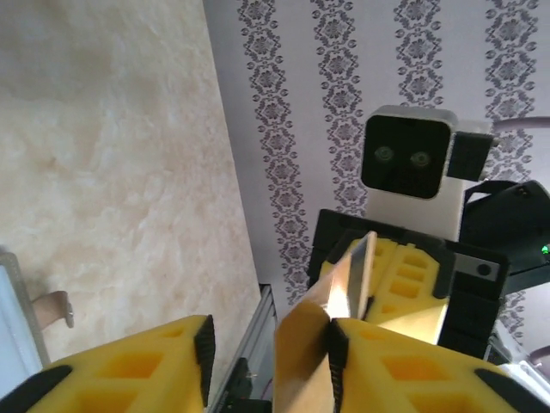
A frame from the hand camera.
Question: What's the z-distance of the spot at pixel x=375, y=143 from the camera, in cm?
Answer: In this image, the depth of the spot at pixel x=375, y=143 is roughly 17.8 cm.

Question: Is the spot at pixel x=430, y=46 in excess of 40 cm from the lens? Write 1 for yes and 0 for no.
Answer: 1

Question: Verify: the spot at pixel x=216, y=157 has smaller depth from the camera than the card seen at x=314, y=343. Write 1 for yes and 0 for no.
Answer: 0

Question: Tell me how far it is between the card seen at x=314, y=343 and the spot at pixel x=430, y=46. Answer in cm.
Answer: A string stretched from the card seen at x=314, y=343 to the spot at pixel x=430, y=46 would measure 61.6 cm.

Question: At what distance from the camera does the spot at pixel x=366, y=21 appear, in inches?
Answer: The spot at pixel x=366, y=21 lies at roughly 22.4 in from the camera.

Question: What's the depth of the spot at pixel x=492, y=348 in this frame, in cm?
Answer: The depth of the spot at pixel x=492, y=348 is 26.4 cm.

